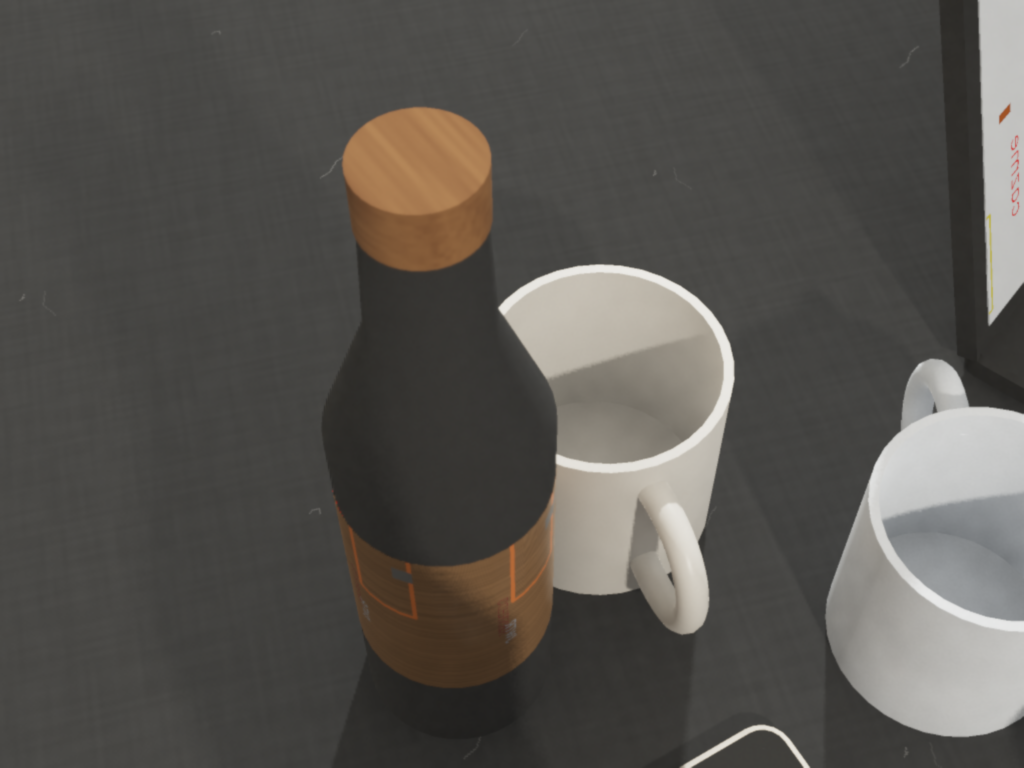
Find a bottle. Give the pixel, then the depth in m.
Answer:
(440,439), 0.337 m

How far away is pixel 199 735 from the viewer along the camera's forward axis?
464 mm

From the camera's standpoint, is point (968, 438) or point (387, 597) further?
point (968, 438)

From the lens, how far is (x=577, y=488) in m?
0.438

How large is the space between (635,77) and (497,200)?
0.095 meters

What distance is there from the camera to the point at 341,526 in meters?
0.389

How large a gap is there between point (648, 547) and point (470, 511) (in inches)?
5.31

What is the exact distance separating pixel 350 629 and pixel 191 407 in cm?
11.2

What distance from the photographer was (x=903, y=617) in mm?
422

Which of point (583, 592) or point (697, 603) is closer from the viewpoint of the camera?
point (697, 603)

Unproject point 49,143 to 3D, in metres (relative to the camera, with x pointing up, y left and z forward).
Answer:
(0.103, 0.198, 0.619)

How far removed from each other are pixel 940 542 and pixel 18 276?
0.366m

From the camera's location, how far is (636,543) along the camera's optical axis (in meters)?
0.467

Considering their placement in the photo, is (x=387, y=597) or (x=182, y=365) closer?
(x=387, y=597)

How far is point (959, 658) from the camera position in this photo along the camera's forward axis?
420 mm

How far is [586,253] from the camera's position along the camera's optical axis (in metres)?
0.581

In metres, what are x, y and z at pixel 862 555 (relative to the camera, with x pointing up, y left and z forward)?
(-0.051, -0.105, 0.434)

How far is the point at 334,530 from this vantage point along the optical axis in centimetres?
50.8
